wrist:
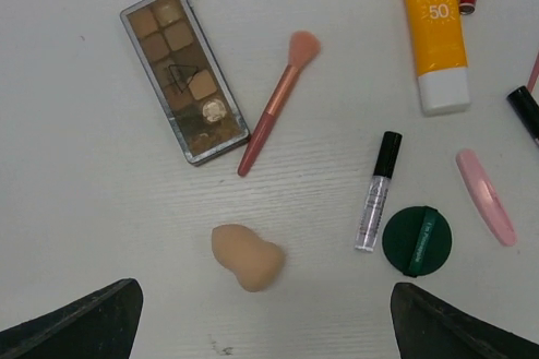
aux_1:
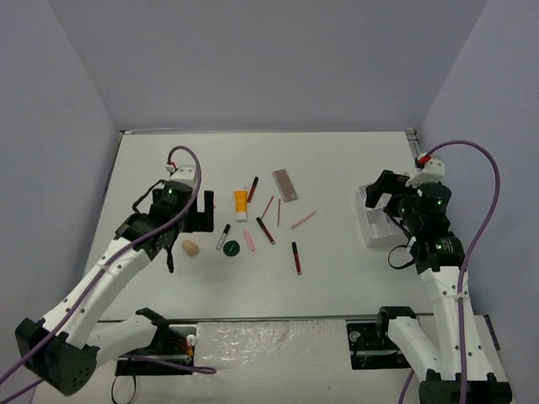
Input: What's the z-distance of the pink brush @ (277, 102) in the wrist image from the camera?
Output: 12.4 inches.
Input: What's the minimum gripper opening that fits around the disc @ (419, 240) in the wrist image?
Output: 2.0 inches.
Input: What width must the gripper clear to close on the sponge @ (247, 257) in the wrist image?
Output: 1.3 inches.
